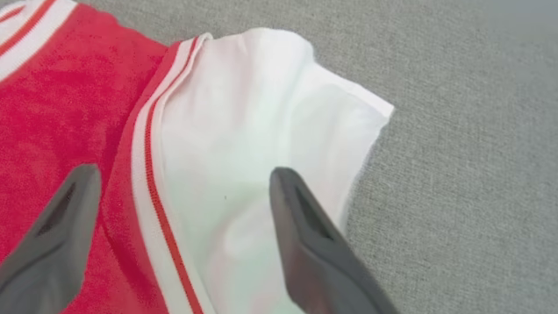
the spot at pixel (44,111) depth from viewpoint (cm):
17.6
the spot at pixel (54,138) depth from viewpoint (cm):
17.6
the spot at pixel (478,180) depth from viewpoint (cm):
29.3
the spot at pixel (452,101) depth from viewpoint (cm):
30.2
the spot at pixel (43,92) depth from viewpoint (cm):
17.5
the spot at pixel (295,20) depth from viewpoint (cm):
27.1
